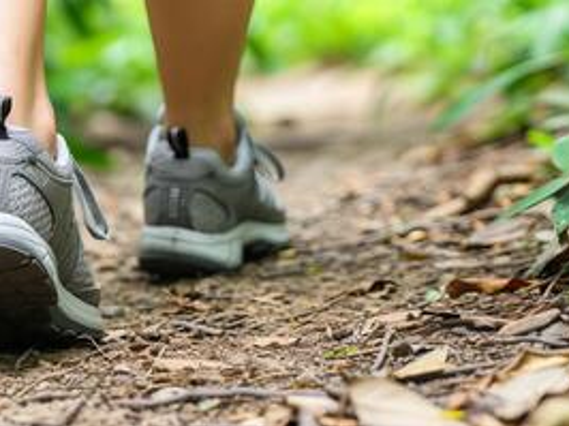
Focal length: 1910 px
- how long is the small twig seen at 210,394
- 11 cm
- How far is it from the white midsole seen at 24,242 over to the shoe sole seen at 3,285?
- 3 cm
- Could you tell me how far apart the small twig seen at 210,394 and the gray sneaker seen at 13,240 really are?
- 14 cm
